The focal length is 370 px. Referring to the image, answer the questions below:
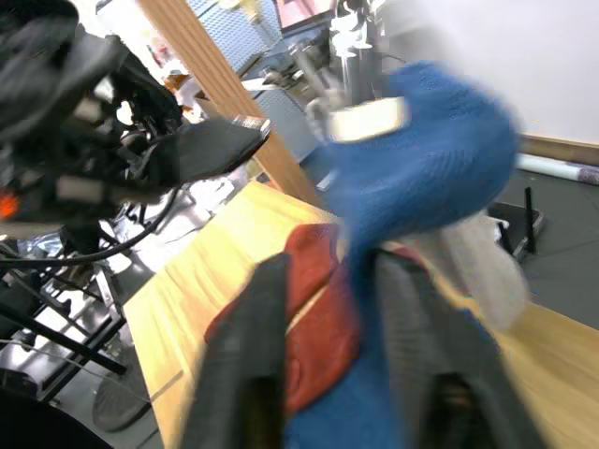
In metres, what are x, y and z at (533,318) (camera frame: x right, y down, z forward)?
(0.167, 0.071, 0.260)

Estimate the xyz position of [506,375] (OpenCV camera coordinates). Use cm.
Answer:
(3.5, 2.6, 6.1)

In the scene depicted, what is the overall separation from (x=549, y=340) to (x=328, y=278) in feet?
0.677

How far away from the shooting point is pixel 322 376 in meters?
0.296

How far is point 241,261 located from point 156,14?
12.54 inches

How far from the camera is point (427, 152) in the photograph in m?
0.097

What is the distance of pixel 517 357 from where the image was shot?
249 millimetres

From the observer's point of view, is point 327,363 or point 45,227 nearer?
point 45,227

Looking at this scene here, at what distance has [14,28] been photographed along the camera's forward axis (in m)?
0.158

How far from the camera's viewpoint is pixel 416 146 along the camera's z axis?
10.2 cm

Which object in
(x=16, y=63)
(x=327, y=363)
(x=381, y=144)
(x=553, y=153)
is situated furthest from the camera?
(x=553, y=153)

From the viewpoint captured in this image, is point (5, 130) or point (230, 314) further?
point (5, 130)

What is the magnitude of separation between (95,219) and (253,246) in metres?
0.338

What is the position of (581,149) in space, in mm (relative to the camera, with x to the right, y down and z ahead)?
(826, -207, 1062)

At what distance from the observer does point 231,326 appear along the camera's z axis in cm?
7.1

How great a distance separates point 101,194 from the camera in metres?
0.162

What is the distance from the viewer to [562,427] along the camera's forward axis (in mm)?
212

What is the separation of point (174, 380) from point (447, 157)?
0.403 meters

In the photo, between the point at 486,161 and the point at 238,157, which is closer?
the point at 486,161

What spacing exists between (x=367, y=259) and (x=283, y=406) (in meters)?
0.045

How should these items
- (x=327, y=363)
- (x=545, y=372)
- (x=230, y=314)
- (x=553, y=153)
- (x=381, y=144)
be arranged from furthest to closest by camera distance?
(x=553, y=153) → (x=327, y=363) → (x=545, y=372) → (x=381, y=144) → (x=230, y=314)

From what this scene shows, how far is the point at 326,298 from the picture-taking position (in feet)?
1.183

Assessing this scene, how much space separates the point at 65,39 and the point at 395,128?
138 millimetres
